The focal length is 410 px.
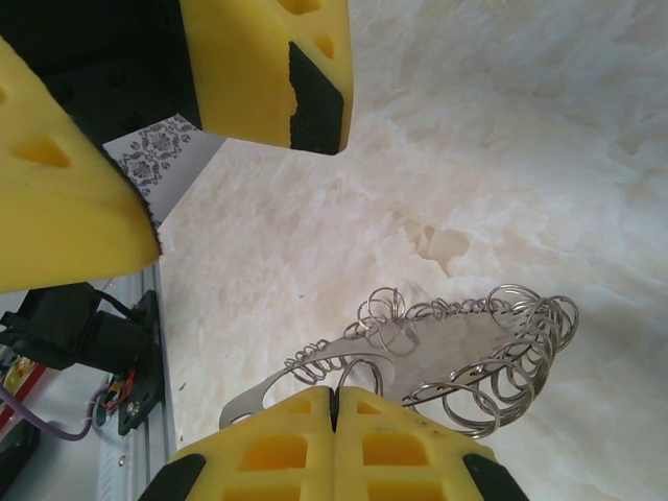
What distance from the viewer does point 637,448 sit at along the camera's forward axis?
0.151 m

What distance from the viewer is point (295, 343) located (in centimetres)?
31.1

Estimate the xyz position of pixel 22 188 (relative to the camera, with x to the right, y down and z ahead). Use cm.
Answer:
(-3.9, -0.8, 5.1)

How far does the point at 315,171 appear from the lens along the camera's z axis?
16.40 inches

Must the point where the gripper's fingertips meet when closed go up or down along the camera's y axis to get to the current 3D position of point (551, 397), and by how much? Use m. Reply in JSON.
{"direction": "down", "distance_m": 0.027}

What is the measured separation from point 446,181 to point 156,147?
55.5 cm

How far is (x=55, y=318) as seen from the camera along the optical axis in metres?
0.403

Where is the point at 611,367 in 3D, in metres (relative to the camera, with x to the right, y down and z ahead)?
(0.114, 0.047, 0.168)

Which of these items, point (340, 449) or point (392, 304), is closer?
point (340, 449)

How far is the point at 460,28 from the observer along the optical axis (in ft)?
1.182

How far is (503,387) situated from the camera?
194 mm

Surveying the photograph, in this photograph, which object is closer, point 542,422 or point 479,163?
point 542,422

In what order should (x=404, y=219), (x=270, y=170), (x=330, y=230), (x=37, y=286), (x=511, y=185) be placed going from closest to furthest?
(x=37, y=286), (x=511, y=185), (x=404, y=219), (x=330, y=230), (x=270, y=170)

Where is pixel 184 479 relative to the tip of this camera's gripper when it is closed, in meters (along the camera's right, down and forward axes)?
(-0.022, -0.004, -0.036)

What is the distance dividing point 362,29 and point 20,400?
880 mm

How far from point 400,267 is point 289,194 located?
193mm

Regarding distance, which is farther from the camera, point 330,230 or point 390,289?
point 330,230

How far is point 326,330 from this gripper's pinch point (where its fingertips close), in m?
0.203

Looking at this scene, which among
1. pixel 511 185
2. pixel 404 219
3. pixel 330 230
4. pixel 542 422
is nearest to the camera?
pixel 542 422

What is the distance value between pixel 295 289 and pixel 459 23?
277 mm

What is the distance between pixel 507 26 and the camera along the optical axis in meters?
0.317

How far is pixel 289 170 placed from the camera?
457 millimetres

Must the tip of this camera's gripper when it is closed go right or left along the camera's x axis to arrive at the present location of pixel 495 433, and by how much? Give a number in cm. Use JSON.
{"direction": "right", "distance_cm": 7.3}

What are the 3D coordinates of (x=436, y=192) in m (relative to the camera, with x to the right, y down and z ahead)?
(0.071, -0.043, 0.285)

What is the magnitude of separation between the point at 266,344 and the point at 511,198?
0.705 feet

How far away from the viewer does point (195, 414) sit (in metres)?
0.358

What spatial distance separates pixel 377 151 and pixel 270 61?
0.282 meters
